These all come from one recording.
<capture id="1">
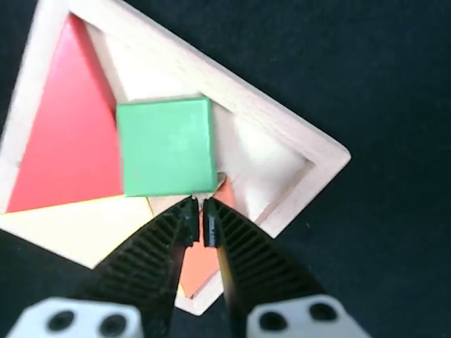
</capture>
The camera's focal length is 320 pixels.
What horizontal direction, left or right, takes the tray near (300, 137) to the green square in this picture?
left
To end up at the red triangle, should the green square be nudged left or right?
left
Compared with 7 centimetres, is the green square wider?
no
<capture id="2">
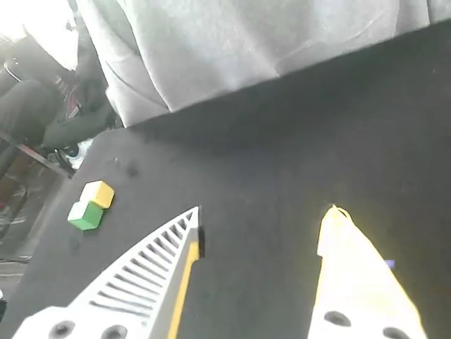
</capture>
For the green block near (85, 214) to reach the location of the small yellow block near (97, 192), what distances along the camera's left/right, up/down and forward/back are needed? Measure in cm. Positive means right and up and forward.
[1.1, 3.1, 1.6]
